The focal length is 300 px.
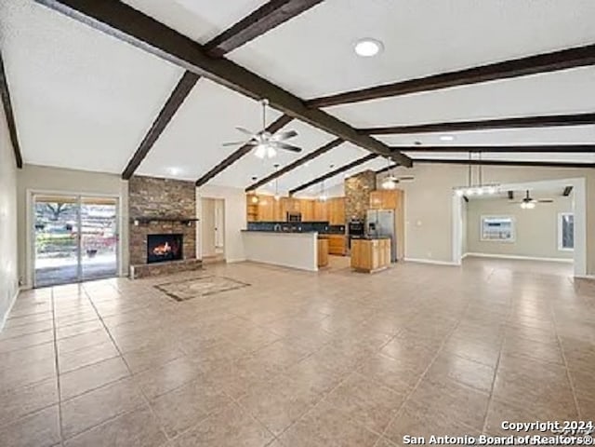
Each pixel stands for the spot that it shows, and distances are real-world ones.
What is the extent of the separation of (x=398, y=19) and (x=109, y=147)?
5.97 meters

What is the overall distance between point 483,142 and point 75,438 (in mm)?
7644

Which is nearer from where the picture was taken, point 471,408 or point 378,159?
point 471,408

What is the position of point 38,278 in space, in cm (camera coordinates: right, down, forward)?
(-575, 123, 671)

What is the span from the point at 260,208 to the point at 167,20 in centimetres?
865

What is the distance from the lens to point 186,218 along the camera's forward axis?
29.0 feet

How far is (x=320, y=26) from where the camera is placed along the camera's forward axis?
282 centimetres

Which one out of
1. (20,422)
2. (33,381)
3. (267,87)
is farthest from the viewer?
(267,87)

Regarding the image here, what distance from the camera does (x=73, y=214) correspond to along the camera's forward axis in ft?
22.9

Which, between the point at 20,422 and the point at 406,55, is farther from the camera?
the point at 406,55

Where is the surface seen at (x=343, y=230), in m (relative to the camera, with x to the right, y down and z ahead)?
(1.78, 0.27, 11.72)

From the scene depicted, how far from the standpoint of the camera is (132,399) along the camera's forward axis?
7.82 feet

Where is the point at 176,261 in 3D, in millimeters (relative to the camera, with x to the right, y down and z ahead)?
(-3387, 1051, 8438)

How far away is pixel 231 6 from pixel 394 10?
1.42 meters

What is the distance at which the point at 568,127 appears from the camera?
4719 millimetres

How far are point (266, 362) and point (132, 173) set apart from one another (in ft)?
21.0

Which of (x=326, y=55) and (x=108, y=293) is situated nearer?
(x=326, y=55)

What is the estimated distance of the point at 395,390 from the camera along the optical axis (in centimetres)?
251

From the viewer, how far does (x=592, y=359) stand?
3002 millimetres

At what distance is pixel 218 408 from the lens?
228 centimetres

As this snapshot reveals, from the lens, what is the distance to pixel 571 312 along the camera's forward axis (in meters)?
4.55

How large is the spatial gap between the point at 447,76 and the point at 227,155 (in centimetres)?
547

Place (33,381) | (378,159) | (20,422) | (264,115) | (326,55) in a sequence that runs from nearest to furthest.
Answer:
(20,422) < (33,381) < (326,55) < (264,115) < (378,159)
